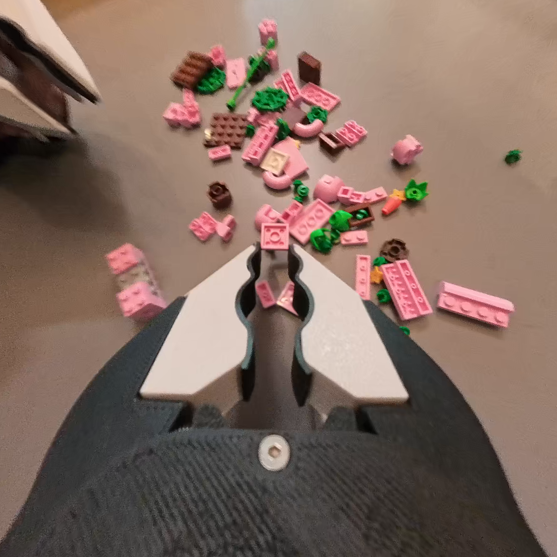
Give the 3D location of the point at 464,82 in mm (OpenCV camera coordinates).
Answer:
(139, -148, 195)

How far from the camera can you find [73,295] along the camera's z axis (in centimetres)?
18.3

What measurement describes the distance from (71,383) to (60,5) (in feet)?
1.442

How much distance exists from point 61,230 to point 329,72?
0.251m

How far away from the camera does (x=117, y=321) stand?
17.3 centimetres

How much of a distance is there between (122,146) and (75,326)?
0.152 metres

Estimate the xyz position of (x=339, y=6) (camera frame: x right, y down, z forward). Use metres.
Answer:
(0.056, -0.256, 0.239)

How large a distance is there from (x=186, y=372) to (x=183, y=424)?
0.039ft

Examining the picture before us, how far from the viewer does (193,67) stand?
226 millimetres

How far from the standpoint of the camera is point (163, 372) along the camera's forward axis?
6.9 cm

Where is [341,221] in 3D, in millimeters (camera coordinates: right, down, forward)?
(38, -35, 161)

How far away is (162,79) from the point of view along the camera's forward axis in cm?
24.0

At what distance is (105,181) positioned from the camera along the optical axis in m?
0.211

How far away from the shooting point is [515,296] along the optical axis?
5.78 inches

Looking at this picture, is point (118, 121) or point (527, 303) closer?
point (527, 303)

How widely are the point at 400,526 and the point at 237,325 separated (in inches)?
2.24

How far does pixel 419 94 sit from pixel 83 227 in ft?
0.904

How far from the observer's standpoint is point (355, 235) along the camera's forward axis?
0.166 m

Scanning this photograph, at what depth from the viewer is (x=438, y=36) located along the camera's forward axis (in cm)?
21.2

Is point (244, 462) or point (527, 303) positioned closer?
point (244, 462)

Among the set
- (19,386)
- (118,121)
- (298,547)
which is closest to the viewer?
(298,547)

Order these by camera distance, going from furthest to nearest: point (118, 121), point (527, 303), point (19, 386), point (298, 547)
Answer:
point (118, 121)
point (19, 386)
point (527, 303)
point (298, 547)

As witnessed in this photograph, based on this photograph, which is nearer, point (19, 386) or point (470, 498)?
point (470, 498)
